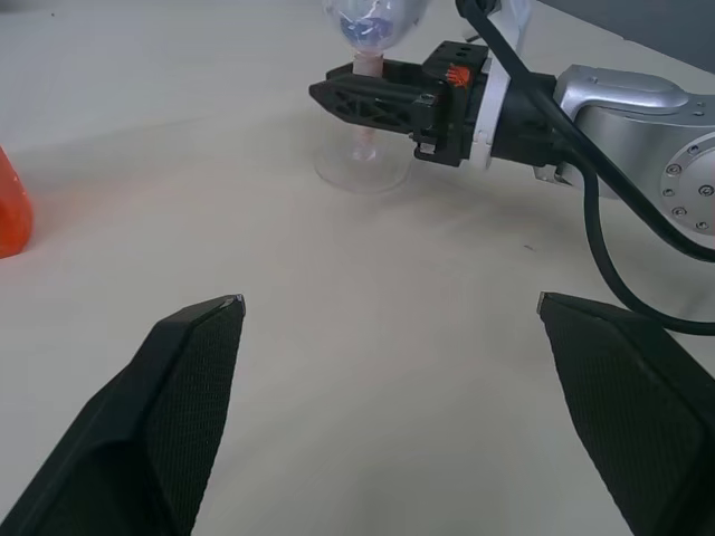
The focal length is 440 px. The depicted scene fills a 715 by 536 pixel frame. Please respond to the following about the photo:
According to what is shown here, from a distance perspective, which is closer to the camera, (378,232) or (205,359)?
(205,359)

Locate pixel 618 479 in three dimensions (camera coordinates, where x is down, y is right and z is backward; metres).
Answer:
(0.034, 0.043, -0.072)

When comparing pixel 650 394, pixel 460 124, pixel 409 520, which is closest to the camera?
pixel 650 394

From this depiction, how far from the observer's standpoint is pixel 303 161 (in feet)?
0.999

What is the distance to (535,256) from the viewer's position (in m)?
0.263

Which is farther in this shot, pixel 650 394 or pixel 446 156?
pixel 446 156

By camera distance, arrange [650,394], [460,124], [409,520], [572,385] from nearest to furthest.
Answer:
[650,394] < [572,385] < [409,520] < [460,124]

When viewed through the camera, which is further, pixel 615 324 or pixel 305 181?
pixel 305 181

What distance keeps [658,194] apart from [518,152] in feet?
0.222

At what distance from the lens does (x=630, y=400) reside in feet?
0.225

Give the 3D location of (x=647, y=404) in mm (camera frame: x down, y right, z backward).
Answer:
(20, 44, -65)

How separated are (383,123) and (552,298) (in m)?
0.169

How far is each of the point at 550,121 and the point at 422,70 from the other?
0.237 feet

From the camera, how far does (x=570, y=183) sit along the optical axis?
0.744 ft

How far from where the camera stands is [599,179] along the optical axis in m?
0.211

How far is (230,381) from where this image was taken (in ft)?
0.307

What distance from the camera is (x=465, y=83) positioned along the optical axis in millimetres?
217

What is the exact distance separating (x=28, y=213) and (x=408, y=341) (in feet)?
0.687

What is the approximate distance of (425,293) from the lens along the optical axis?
0.774 ft

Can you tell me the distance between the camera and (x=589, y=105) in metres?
0.205

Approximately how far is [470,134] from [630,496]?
19.2 centimetres

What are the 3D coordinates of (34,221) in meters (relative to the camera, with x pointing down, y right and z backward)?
(-0.027, -0.174, -0.236)
